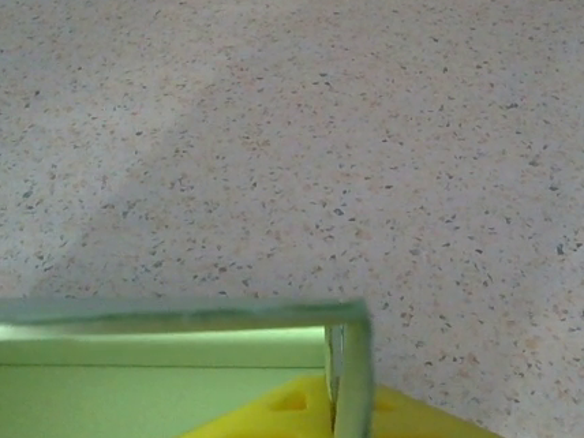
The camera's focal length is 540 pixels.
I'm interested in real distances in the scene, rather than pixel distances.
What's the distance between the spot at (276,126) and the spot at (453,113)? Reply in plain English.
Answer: The straight-line distance between the spot at (276,126) and the spot at (453,113) is 0.10 meters.
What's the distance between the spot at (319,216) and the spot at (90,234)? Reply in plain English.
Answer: The straight-line distance between the spot at (319,216) and the spot at (90,234) is 0.11 meters.
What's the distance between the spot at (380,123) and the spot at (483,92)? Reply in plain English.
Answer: The straight-line distance between the spot at (380,123) and the spot at (483,92) is 0.07 meters.
